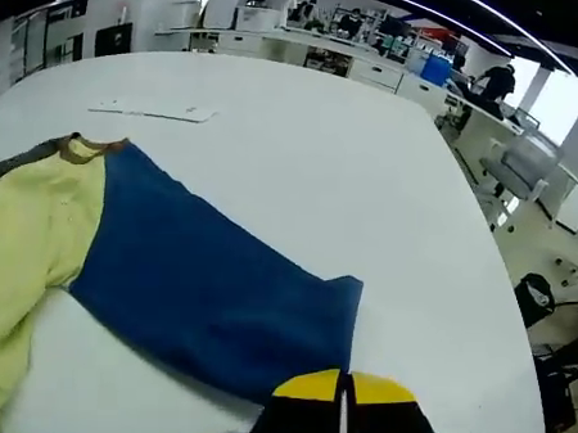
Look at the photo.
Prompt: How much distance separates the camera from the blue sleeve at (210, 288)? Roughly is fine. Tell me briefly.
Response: Approximately 18 cm.

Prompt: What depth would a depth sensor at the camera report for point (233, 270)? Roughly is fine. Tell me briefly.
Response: I'd say 19 cm.

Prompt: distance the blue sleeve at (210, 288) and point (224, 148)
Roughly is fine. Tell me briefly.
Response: Close to 21 cm.

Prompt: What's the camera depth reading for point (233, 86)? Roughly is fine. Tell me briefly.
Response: Estimated at 54 cm.

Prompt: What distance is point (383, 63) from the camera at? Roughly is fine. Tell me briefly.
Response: Its depth is about 191 cm.

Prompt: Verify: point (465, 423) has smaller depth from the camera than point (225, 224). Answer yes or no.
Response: yes

